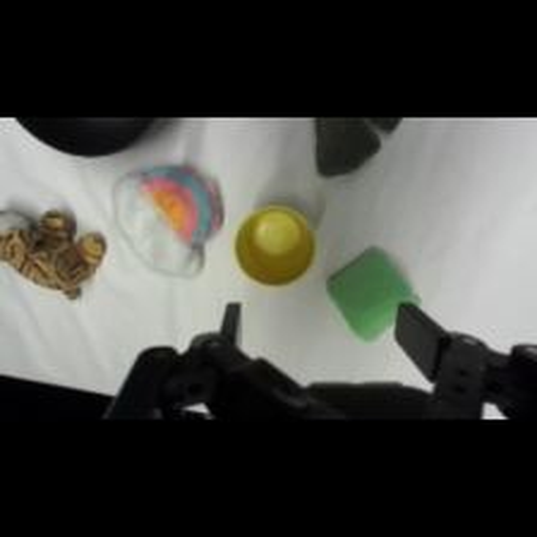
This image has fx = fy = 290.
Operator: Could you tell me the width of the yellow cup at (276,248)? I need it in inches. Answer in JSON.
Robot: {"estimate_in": 3}
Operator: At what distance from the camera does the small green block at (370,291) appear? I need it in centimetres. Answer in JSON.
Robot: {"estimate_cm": 33}
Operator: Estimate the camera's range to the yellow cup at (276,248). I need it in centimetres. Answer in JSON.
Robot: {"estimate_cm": 35}
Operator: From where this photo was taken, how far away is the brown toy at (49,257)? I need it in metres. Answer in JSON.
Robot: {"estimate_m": 0.30}
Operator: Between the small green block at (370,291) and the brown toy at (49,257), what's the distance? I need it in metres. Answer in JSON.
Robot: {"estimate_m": 0.35}
